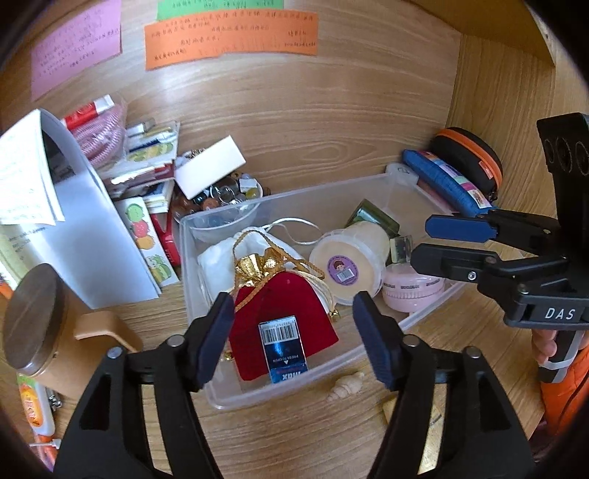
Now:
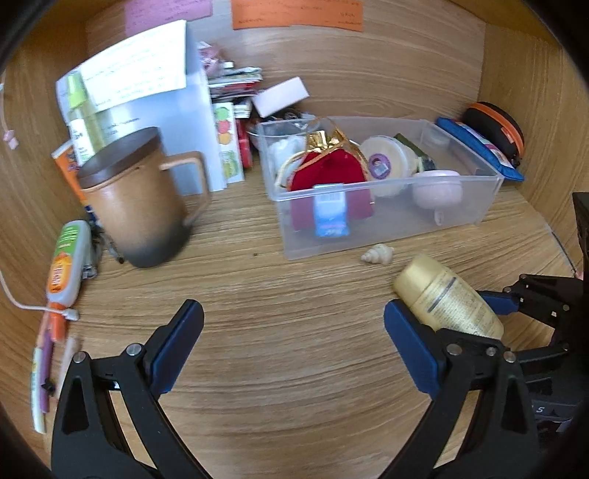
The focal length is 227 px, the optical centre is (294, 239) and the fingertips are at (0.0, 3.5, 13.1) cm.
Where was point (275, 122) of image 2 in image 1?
[202, 213]
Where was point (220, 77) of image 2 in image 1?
[124, 157]
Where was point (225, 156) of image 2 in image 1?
[151, 261]
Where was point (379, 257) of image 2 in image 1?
[346, 394]
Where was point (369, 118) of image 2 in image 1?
[324, 187]
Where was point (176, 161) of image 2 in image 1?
[90, 332]
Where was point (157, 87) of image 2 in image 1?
[38, 216]
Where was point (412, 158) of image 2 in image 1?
[382, 245]
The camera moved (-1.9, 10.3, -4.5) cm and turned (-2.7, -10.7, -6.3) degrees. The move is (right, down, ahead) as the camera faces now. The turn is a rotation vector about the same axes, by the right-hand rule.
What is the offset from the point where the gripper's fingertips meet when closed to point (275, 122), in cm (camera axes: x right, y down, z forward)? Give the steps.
Match in image 1: (202, 213)
Lens distortion: too large to triangulate
Depth by eye ≈ 25.0 cm
Right of the camera ≈ -2.3 cm
Down from the camera ≈ -14.3 cm
From the fingertips = (right, down, depth) − fingertips = (-2.3, -14.3, 25.0) − (0.0, 3.5, 13.1) = (-2.3, -17.8, 11.9) cm
Would closing now pinch that exact spot? no
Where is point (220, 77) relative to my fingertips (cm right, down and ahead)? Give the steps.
Match in image 1: (124, 157)
Lens distortion: too large to triangulate
Depth by eye ≈ 21.2 cm
Right of the camera ≈ -9.0 cm
Down from the camera ≈ -19.6 cm
From the fingertips = (right, down, depth) − fingertips = (-9.0, -19.6, 21.2) − (0.0, 3.5, 13.1) = (-9.0, -23.1, 8.1) cm
Would closing now pinch that exact spot? no
